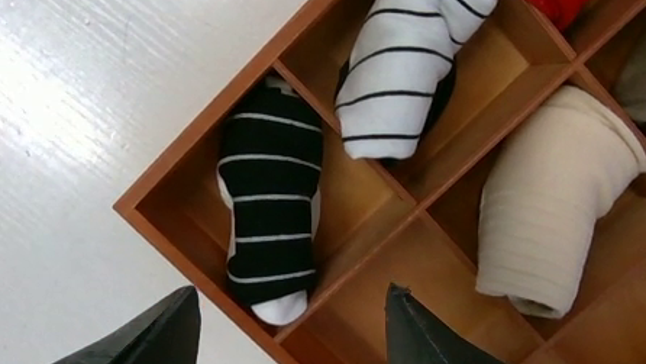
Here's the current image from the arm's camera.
<question>Mirror the photo across its vertical centre line. From the smooth beige roll located at (552, 196), which way is the black striped sock located at (267, 212) now, right or left?</question>
<answer>Right.</answer>
<question>In a swap of the white striped roll located at (407, 47) and the smooth beige roll located at (552, 196), is the white striped roll located at (407, 47)'s trip across the image toward the left or right?</question>
<answer>Right.</answer>
<question>Which direction should a lid resting on the black striped sock located at (267, 212) be shifted in the image to cover the white striped roll located at (407, 47) instead, right or left?</question>
<answer>Right.</answer>
